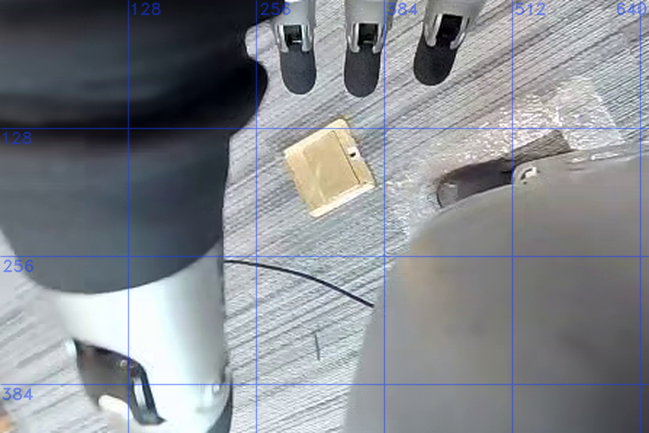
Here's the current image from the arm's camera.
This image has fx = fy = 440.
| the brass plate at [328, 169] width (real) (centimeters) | 11 |
